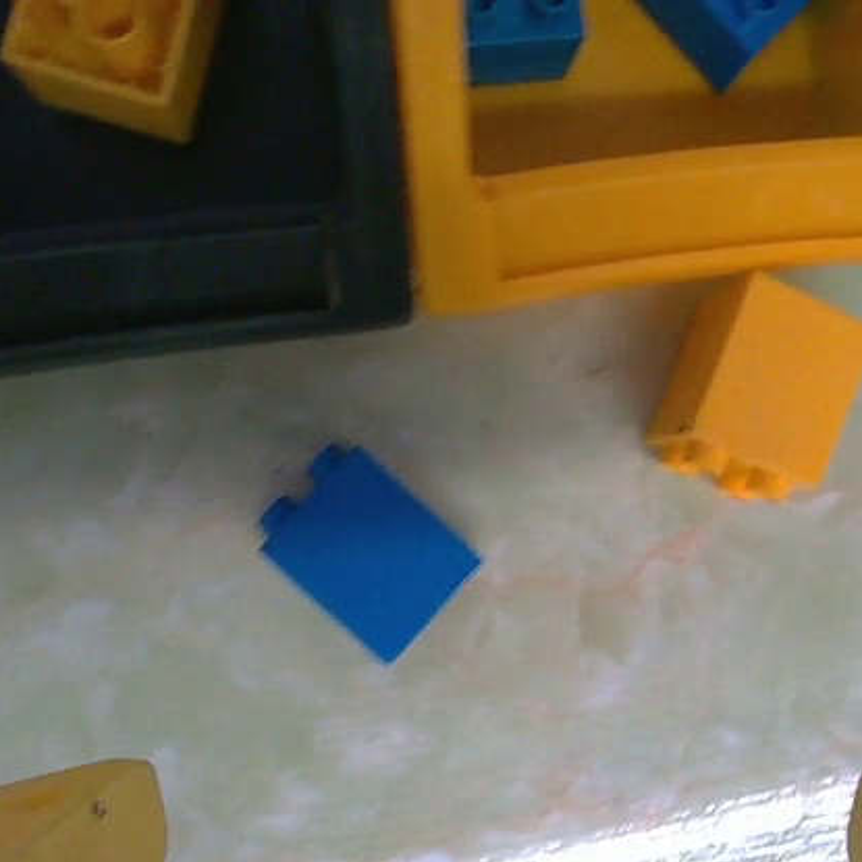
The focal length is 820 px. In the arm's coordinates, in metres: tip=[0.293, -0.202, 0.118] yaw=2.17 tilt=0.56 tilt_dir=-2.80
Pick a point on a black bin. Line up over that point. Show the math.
Black bin: at (100, 289)
Where the gripper would land: (442, 634)
Offset right in the picture ≈ -0.067 m
Offset up in the picture ≈ 0.069 m
Picture right, in the arm's axes = (cos(yaw), sin(yaw)) = (cos(2.17), sin(2.17)) = (-0.564, 0.826)
Picture up, in the arm's axes = (-sin(yaw), cos(yaw)) = (-0.826, -0.564)
Move = offset right × picture right + offset up × picture up = -0.067 × (-0.564, 0.826) + 0.069 × (-0.826, -0.564) = (-0.019, -0.094) m
New position = tip + move = (0.293, -0.202) + (-0.019, -0.094) = (0.274, -0.296) m
Length of the move = √((-0.019)² + (-0.094)²) = 0.096 m
Lined up already (within 0.02 m)? 0.096 ≥ 0.02, so no
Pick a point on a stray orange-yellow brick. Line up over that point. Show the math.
Stray orange-yellow brick: at (761, 391)
Where the gripper would land: (442, 634)
Offset right in the picture ≈ 0.064 m
Offset up in the picture ≈ 0.055 m
Picture right, in the arm's axes = (cos(yaw), sin(yaw)) = (cos(2.17), sin(2.17)) = (-0.564, 0.826)
Picture up, in the arm's axes = (-sin(yaw), cos(yaw)) = (-0.826, -0.564)
Move = offset right × picture right + offset up × picture up = 0.064 × (-0.564, 0.826) + 0.055 × (-0.826, -0.564) = (-0.082, 0.022) m
New position = tip + move = (0.293, -0.202) + (-0.082, 0.022) = (0.211, -0.180) m
Length of the move = √((-0.082)² + 0.022²) = 0.085 m
Lined up already (within 0.02 m)? 0.085 ≥ 0.02, so no
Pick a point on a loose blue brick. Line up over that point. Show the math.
Loose blue brick: at (366, 553)
Where the gripper would land: (442, 634)
Offset right in the picture ≈ -0.018 m
Offset up in the picture ≈ 0.020 m
Picture right, in the arm's axes = (cos(yaw), sin(yaw)) = (cos(2.17), sin(2.17)) = (-0.564, 0.826)
Picture up, in the arm's axes = (-sin(yaw), cos(yaw)) = (-0.826, -0.564)
Move = offset right × picture right + offset up × picture up = -0.018 × (-0.564, 0.826) + 0.020 × (-0.826, -0.564) = (-0.006, -0.026) m
New position = tip + move = (0.293, -0.202) + (-0.006, -0.026) = (0.287, -0.228) m
Length of the move = √((-0.006)² + (-0.026)²) = 0.027 m
Lined up already (within 0.02 m)? 0.027 ≥ 0.02, so no
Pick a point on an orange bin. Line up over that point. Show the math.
Orange bin: at (705, 198)
Where the gripper would land: (442, 634)
Offset right in the picture ≈ 0.048 m
Offset up in the picture ≈ 0.091 m
Picture right, in the arm's axes = (cos(yaw), sin(yaw)) = (cos(2.17), sin(2.17)) = (-0.564, 0.826)
Picture up, in the arm's axes = (-sin(yaw), cos(yaw)) = (-0.826, -0.564)
Move = offset right × picture right + offset up × picture up = 0.048 × (-0.564, 0.826) + 0.091 × (-0.826, -0.564) = (-0.102, -0.012) m
New position = tip + move = (0.293, -0.202) + (-0.102, -0.012) = (0.191, -0.214) m
Length of the move = √((-0.102)² + (-0.012)²) = 0.103 m
Lined up already (within 0.02 m)? 0.103 ≥ 0.02, so no
